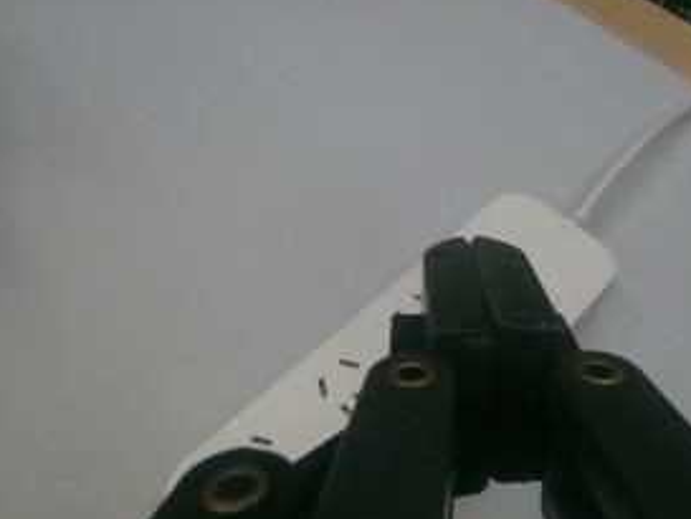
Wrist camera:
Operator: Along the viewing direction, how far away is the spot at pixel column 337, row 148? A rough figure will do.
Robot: 13 inches
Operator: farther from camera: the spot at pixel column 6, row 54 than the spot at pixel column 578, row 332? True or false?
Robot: true
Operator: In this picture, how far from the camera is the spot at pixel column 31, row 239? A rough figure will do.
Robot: 12 inches
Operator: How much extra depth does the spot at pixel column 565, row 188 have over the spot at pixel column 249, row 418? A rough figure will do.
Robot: 4 inches
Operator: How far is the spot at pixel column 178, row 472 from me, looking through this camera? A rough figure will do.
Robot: 8 inches
